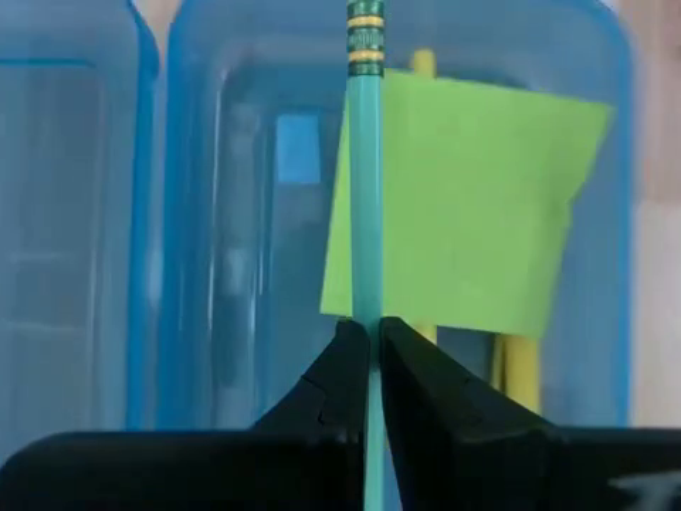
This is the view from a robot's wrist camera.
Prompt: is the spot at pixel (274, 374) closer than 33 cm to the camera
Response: Yes

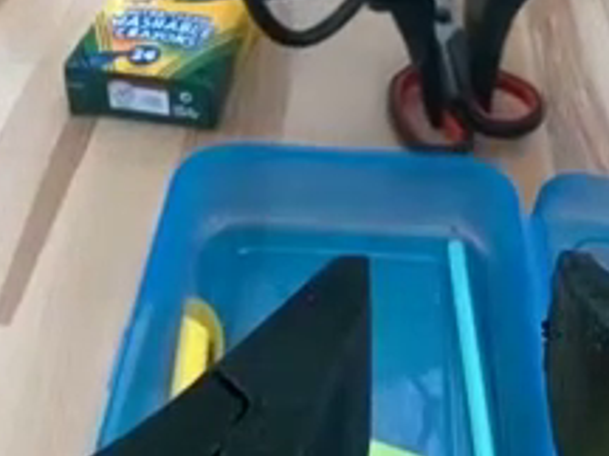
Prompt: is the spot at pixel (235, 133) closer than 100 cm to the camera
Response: Yes

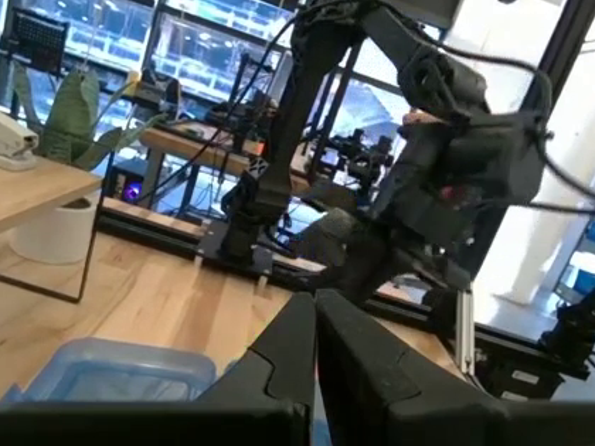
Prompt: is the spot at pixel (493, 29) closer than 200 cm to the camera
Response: No

